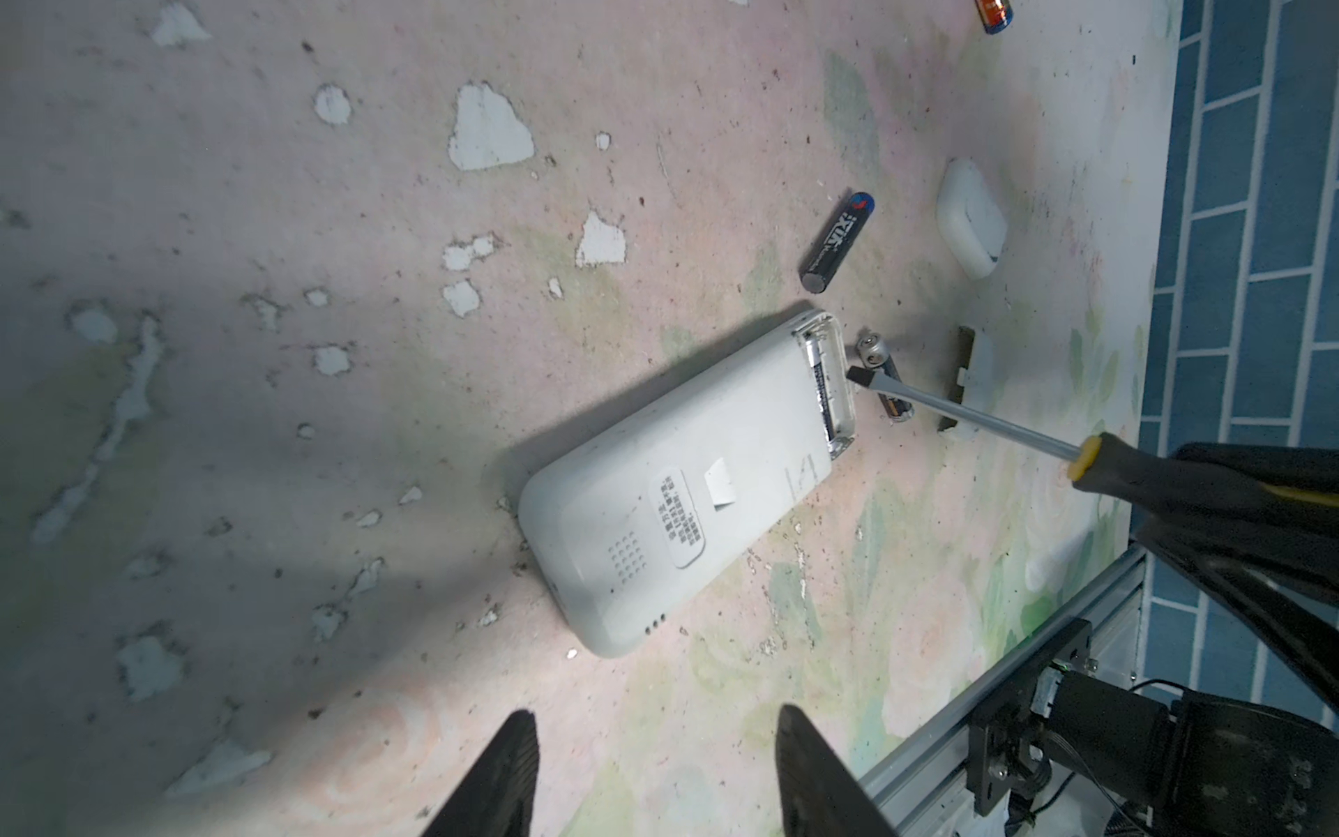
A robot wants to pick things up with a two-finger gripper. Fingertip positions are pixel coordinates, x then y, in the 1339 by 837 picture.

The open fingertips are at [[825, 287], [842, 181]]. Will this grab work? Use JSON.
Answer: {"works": false, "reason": "slips"}

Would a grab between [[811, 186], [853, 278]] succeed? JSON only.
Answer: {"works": true}

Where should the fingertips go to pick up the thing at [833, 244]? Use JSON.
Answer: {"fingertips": [[812, 206], [847, 273]]}

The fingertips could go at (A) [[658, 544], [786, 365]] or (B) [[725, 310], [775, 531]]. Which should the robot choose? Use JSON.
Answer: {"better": "B", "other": "too_narrow"}

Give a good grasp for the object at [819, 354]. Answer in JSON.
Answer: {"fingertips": [[739, 304], [777, 527]]}

